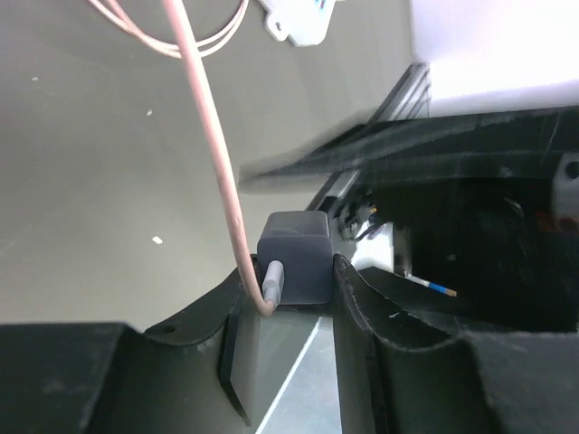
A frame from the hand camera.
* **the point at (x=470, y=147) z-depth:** 12.4 centimeters
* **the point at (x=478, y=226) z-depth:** 14.9 centimeters
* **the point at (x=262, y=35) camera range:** 30.8 centimeters
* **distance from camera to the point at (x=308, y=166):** 13.7 centimeters
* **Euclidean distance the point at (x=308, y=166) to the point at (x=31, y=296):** 17.6 centimeters
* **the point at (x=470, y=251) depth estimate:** 15.3 centimeters
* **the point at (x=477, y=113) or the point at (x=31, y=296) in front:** the point at (x=477, y=113)
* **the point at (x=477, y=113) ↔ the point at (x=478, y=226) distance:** 5.0 centimeters
